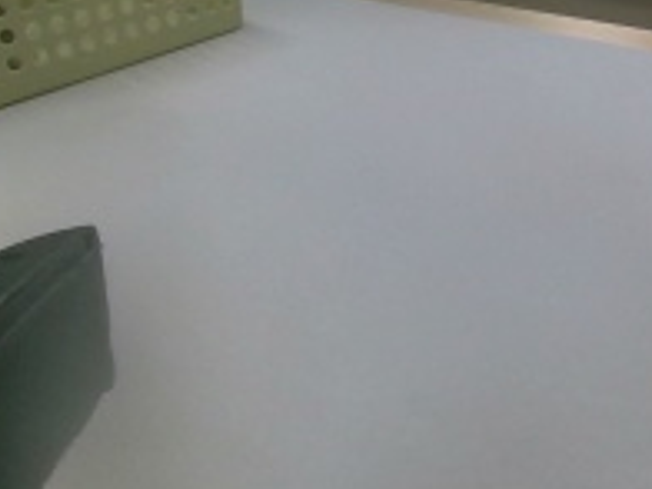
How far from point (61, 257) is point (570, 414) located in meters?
0.15

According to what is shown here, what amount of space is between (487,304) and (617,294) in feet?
0.14

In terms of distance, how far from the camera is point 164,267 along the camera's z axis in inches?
10.70

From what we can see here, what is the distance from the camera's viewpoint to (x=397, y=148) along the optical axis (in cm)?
33.1

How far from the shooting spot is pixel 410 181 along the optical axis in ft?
1.00

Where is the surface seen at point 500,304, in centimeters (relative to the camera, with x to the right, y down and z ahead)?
(5.7, 1.9, 23.3)

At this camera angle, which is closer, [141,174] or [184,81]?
[141,174]

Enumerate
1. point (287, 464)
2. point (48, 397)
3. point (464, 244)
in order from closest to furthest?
point (48, 397) → point (287, 464) → point (464, 244)

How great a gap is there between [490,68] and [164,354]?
258 mm

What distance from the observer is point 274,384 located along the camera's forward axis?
0.711ft

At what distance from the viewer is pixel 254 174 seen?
12.69 inches

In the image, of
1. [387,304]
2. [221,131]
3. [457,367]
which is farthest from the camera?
[221,131]

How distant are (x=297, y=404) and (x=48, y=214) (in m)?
0.16

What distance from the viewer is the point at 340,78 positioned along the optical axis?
40.7cm

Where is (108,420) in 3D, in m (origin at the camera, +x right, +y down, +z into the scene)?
(-0.061, 0.049, 0.213)

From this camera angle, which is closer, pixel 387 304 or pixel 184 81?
pixel 387 304

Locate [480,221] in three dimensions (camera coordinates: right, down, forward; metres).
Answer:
(0.060, -0.009, 0.274)

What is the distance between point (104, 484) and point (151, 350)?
4.9cm

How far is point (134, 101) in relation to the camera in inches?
16.00

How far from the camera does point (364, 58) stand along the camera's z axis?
1.414 ft

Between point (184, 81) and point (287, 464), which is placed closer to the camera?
point (287, 464)

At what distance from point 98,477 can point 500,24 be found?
0.38 meters

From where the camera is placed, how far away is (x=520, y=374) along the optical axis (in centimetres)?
20.8
